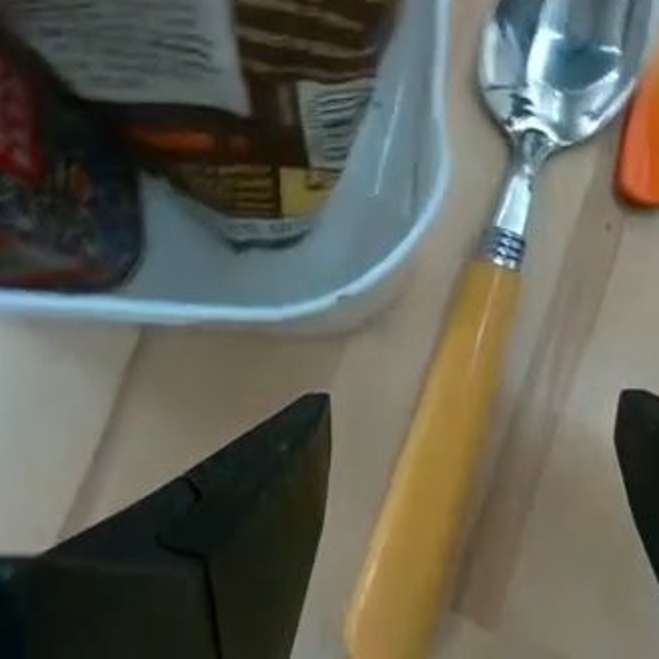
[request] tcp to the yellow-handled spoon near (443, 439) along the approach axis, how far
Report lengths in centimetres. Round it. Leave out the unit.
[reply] 3
